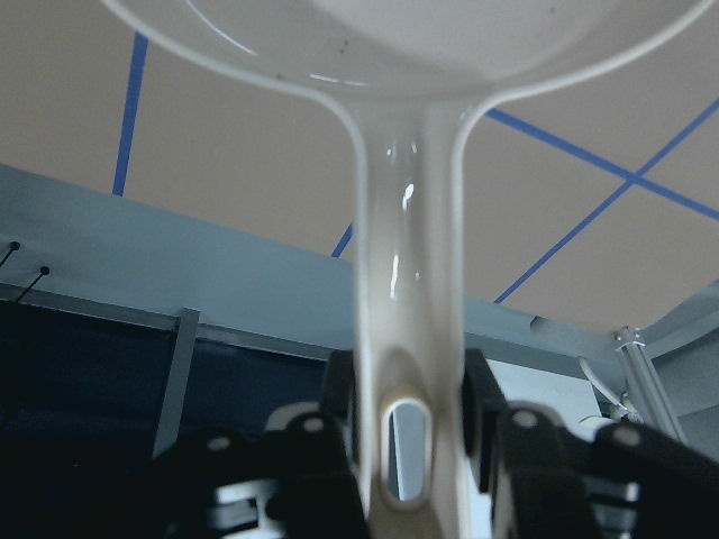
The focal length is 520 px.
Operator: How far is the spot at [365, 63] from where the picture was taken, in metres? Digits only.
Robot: 0.177
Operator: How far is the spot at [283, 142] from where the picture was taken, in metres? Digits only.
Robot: 0.459
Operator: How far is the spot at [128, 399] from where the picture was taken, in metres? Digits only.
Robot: 1.264
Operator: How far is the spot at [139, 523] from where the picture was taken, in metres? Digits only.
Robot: 0.083
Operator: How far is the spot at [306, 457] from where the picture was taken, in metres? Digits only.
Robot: 0.097
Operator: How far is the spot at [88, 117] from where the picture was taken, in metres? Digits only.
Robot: 0.439
